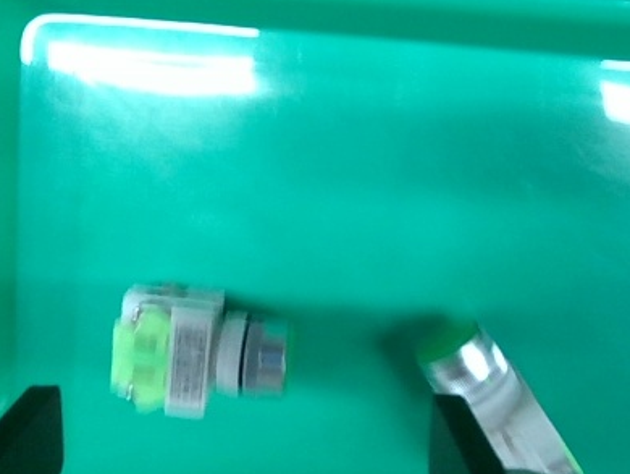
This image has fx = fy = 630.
[request] I'd like to know the distance between the point at (457, 107) and the point at (173, 444). Give it in inches. Leave out the unit.
[reply] 6.9
[request] The point at (406, 397) — depth (inches)? Leave out the unit.
[reply] 10.0
[request] Looking at this photo, what's the depth of the point at (202, 10) (inches)? Leave out the unit.
[reply] 8.5
[request] How far is the point at (343, 243) from where the picture was taken (inches)? Leave out the unit.
[reply] 9.5
